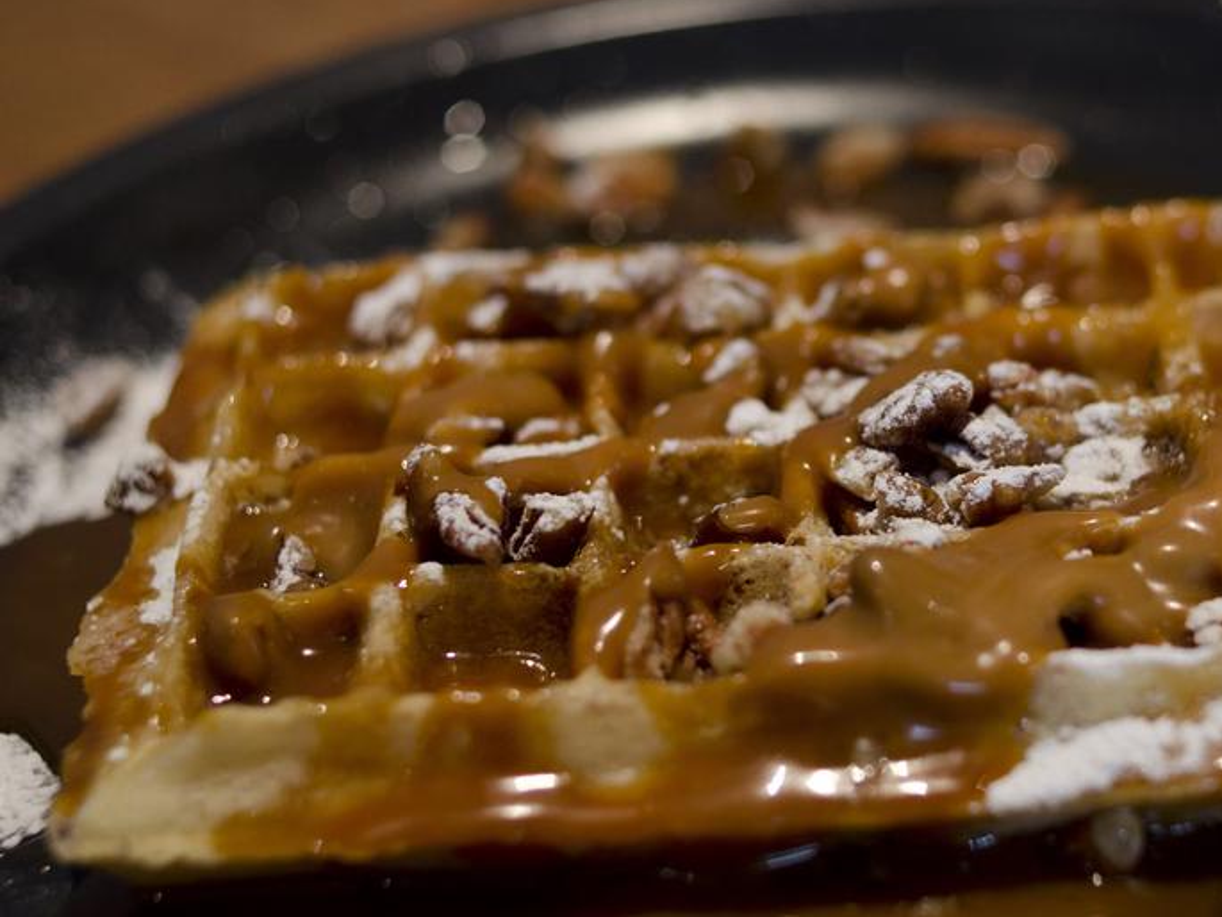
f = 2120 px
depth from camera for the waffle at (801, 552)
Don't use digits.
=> twenty-three centimetres
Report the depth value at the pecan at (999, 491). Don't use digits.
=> twenty-three centimetres
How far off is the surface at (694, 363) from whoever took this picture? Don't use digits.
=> twenty-six centimetres
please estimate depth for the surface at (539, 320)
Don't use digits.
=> twenty-seven centimetres
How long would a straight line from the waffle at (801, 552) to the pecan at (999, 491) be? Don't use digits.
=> two centimetres
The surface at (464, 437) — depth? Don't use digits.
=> twenty-five centimetres
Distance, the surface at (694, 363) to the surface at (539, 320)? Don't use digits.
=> two centimetres
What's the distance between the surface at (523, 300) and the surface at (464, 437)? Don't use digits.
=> three centimetres
